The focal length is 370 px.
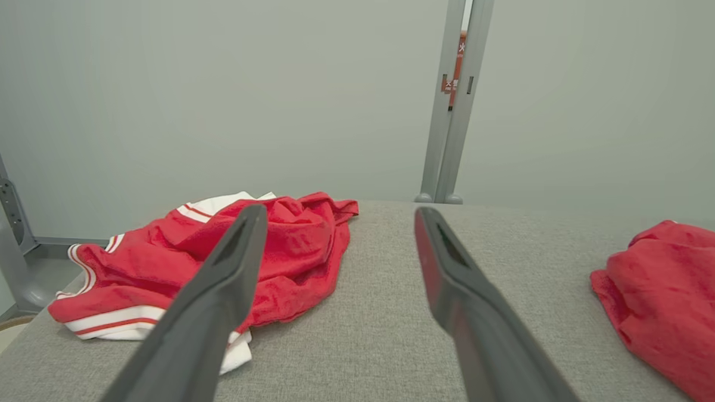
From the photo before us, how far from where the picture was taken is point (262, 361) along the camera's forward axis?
0.26 m

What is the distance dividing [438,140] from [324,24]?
1.069ft

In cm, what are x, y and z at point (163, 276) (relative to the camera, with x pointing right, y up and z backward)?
(-16.1, -6.4, -29.4)

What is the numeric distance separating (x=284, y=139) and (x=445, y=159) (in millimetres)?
345

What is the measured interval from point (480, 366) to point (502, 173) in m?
0.82

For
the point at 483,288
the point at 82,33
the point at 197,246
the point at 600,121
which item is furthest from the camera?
the point at 600,121

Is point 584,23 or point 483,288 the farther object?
point 584,23

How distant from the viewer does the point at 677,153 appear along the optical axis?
814mm

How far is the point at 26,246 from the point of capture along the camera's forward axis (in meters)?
0.83

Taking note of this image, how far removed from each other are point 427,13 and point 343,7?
0.15 meters

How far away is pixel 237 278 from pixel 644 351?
0.32 m

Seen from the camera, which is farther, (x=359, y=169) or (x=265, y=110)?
(x=359, y=169)

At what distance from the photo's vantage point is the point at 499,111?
0.77 m

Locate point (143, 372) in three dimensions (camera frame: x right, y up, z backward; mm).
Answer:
(-35, -28, -57)

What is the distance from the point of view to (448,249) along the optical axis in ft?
0.30

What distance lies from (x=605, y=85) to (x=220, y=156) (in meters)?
0.79

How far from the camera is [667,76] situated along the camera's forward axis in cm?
74.2

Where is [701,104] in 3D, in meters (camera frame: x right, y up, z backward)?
(0.692, 0.194, -0.769)

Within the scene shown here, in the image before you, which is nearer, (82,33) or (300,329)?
(300,329)

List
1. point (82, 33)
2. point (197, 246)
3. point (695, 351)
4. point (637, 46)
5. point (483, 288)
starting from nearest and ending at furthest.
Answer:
1. point (483, 288)
2. point (695, 351)
3. point (197, 246)
4. point (82, 33)
5. point (637, 46)

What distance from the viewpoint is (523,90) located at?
74.7 centimetres

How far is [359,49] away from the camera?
0.70 m

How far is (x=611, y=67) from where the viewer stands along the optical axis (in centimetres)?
73.1
